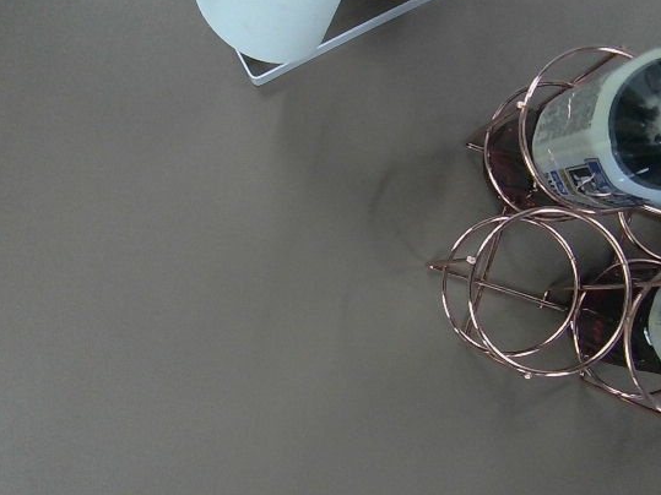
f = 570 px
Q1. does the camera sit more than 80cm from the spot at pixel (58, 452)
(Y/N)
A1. N

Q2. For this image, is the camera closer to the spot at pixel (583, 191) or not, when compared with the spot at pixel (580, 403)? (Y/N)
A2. Y

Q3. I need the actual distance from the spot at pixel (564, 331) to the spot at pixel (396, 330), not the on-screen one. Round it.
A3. ~12cm

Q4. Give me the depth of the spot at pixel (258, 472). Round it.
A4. ~39cm

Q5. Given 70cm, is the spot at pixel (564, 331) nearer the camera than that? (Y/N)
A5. Y

